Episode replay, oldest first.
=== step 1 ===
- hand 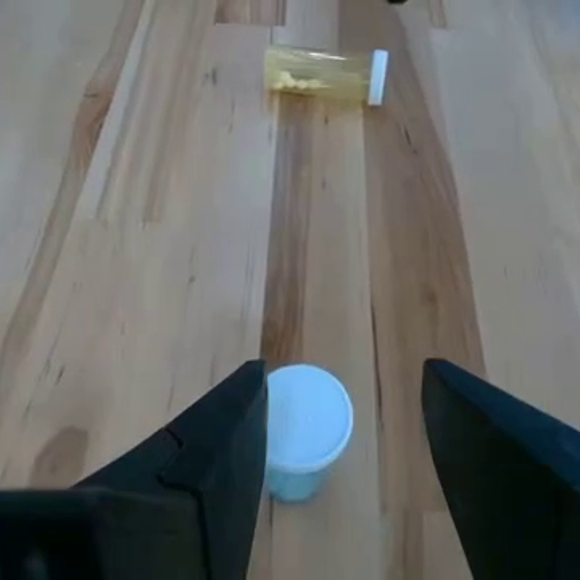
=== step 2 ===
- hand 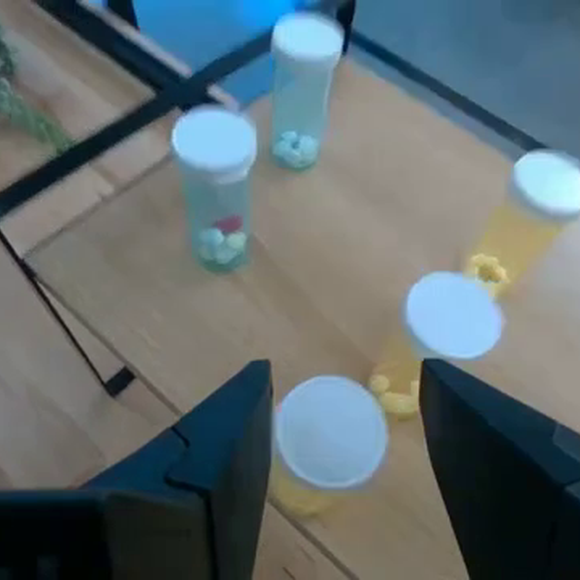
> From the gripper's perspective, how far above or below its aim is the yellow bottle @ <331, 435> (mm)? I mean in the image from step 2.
Just 18 millimetres down.
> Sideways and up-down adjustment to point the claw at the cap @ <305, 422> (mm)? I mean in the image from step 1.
10 millimetres to the left and 20 millimetres down, then it's aligned.
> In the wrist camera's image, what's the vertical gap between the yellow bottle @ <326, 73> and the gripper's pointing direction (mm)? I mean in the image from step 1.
Go 67 millimetres up.
